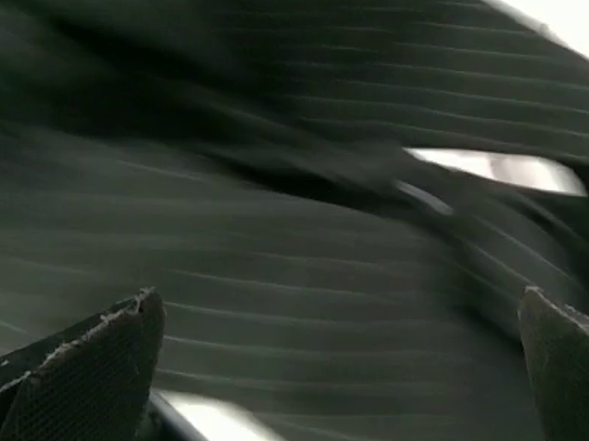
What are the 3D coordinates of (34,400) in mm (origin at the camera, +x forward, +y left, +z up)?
(92, 39, -27)

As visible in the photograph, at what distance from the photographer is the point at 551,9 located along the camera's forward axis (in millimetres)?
534

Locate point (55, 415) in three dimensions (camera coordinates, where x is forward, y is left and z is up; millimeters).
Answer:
(98, 38, -32)

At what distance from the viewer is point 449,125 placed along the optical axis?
0.950 feet

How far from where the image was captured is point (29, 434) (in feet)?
0.298

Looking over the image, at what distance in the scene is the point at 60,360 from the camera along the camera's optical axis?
0.101 metres

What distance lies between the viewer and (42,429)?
9.4 cm

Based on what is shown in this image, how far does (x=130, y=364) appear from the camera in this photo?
0.130m

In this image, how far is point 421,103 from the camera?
0.951 feet

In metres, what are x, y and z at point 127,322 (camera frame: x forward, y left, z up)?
(0.128, 0.035, -0.022)

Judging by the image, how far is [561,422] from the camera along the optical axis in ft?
0.380

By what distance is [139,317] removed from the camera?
0.442ft
